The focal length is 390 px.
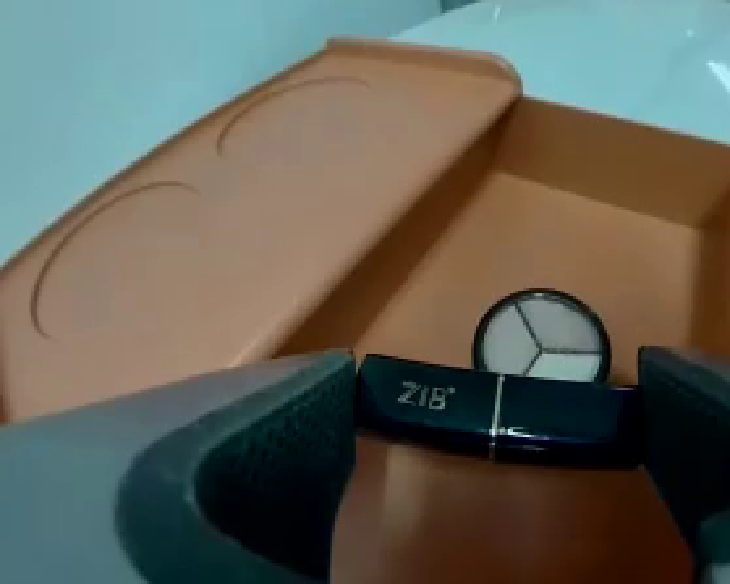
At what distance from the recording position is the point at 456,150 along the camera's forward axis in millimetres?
140

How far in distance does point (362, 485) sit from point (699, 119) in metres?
0.302

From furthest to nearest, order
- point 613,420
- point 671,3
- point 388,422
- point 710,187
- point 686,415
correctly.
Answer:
point 671,3 > point 710,187 > point 388,422 > point 613,420 > point 686,415

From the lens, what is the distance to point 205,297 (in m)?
0.132

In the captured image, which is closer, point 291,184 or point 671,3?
point 291,184

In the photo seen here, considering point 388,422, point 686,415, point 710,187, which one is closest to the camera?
point 686,415

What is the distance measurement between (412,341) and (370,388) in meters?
0.063

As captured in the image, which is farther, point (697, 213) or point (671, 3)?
point (671, 3)

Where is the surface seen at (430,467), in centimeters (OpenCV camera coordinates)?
(2.0, 6.3, 14.3)

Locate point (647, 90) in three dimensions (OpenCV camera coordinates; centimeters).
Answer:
(22.1, -15.2, 22.8)

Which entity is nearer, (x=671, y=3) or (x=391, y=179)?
(x=391, y=179)

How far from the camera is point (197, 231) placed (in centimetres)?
15.4

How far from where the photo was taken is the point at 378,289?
6.45 inches

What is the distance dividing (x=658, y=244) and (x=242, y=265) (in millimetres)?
181

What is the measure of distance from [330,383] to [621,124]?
0.513ft

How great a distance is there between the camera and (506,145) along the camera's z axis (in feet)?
0.628

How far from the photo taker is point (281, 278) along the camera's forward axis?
5.00 inches

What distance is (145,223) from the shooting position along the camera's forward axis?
0.545 ft

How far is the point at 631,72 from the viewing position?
0.812 ft

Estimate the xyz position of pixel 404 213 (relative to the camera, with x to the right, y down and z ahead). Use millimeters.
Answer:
(12, -26, 131)

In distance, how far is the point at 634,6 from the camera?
334 mm

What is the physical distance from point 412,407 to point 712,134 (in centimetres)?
26.5
